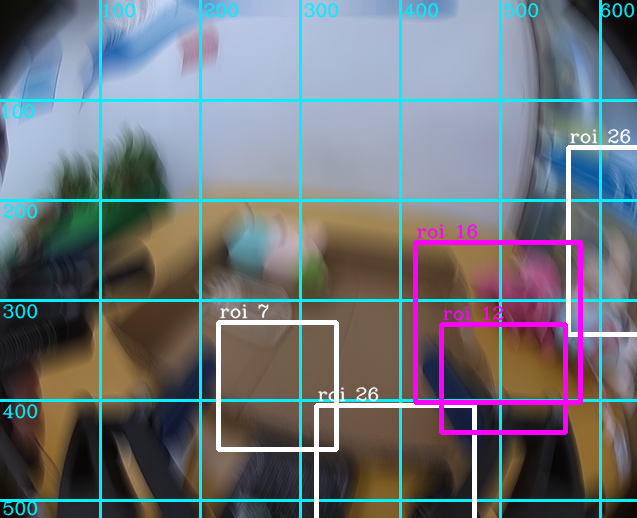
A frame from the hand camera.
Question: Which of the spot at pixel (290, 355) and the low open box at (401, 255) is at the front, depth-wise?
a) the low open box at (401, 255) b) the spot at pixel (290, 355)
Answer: b

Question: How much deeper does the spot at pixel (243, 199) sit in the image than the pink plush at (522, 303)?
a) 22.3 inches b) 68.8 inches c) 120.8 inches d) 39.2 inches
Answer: a

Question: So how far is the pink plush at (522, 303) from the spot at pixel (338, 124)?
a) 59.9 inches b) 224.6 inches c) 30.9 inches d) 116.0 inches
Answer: c

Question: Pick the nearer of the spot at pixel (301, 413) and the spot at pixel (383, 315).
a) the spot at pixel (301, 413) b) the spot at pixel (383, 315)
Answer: a

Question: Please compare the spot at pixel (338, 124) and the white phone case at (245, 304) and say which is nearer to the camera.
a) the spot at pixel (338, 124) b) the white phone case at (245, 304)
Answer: b

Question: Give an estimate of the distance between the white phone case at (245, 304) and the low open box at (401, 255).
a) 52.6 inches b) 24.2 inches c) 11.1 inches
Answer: c

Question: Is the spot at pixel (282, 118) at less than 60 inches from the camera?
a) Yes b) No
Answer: a

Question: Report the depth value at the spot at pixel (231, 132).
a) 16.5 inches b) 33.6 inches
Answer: b

